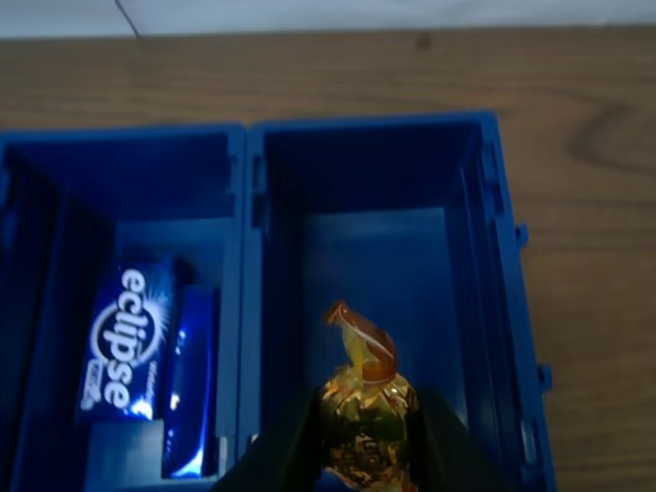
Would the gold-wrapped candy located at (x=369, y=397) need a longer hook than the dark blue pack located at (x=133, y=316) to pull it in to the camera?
No.
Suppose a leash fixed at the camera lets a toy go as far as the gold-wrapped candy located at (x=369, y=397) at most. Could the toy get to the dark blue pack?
No.
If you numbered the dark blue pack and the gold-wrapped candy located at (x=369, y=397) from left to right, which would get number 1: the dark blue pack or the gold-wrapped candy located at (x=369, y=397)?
The dark blue pack.
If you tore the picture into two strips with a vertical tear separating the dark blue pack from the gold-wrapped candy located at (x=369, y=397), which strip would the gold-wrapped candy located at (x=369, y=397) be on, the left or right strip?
Right.
